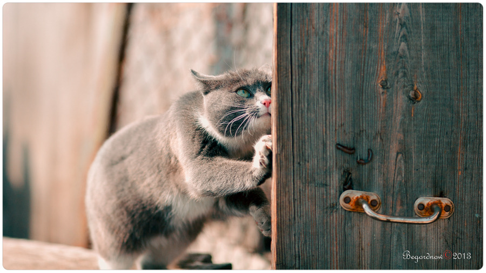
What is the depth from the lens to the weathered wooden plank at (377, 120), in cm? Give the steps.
Edges: (377, 3), (377, 269)
Physical span parallel to the image plane ≈ 32.2 cm
Span in pixels = 269 − 3 = 266 px
Focal length ≈ 1160 px
Distance from the camera = focal length × physical span / span in pixels = 1160 × 32.2 / 266 = 140.4 cm
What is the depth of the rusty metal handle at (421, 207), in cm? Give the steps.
Edges: (338, 201), (453, 211)
Physical span parallel to the image plane ≈ 14.0 cm
Span in pixels = √((453 − 338)² + (211 − 201)²) = 115 px
Distance from the camera = focal length × physical span / span in pixels = 1160 × 14.0 / 115 = 141.2 cm
